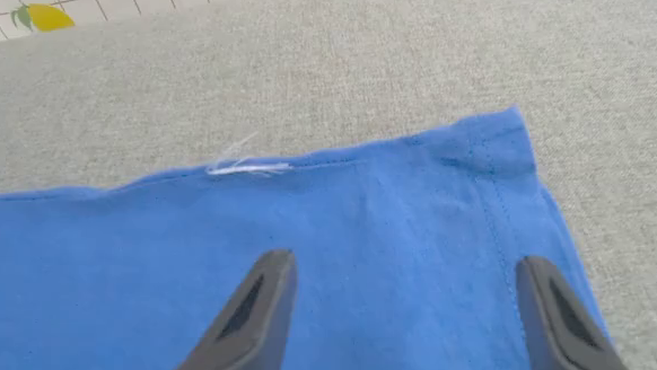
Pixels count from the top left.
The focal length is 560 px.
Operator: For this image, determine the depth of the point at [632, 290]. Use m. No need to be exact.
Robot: 0.13 meters.
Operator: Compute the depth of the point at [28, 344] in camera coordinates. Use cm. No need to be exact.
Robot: 15 centimeters.
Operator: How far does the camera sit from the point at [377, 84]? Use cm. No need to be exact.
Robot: 21 centimeters.
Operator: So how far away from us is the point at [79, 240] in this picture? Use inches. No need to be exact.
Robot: 7 inches.
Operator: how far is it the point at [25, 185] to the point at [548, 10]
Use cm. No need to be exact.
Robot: 22 centimeters.
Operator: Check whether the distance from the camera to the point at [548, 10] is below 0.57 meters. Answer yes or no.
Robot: Yes.
